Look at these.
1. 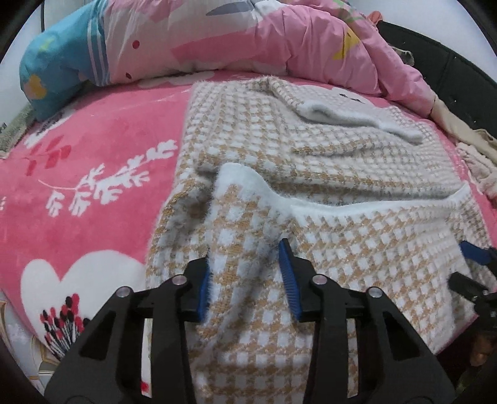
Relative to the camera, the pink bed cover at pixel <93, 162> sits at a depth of 184 millimetres.
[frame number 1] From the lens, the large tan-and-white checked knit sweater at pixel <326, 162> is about 153 millimetres away.
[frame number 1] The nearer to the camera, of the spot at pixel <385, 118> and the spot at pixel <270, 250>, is the spot at pixel <270, 250>.
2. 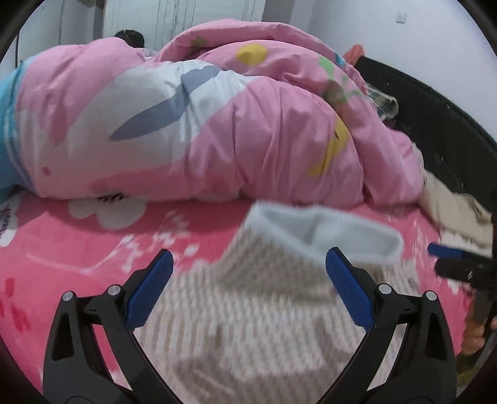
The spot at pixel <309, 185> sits 325 millimetres from the camera.
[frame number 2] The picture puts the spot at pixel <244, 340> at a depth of 155 millimetres.
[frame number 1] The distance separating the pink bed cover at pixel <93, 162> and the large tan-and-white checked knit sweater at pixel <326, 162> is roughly 271 millimetres.
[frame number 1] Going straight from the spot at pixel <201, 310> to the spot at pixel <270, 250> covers 61 millimetres.
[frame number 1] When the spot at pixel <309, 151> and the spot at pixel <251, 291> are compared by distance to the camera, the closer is the spot at pixel <251, 291>.
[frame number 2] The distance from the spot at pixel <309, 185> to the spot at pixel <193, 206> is 207 millimetres.
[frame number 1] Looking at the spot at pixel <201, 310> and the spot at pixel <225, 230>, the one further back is the spot at pixel <225, 230>.
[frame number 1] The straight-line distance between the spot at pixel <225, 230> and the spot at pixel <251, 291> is 40 millimetres.
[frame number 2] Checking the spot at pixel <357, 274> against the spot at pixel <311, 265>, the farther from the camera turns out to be the spot at pixel <311, 265>.
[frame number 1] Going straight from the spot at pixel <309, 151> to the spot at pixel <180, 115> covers 187 millimetres.
